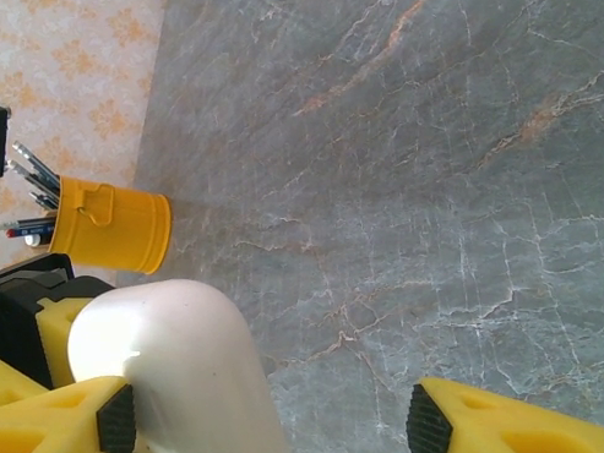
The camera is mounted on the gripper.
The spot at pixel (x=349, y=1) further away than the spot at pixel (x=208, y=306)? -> yes
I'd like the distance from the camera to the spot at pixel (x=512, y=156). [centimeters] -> 21.7 cm
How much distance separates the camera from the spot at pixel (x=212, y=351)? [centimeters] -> 8.8 cm
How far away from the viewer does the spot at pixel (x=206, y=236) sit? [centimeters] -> 43.9 cm
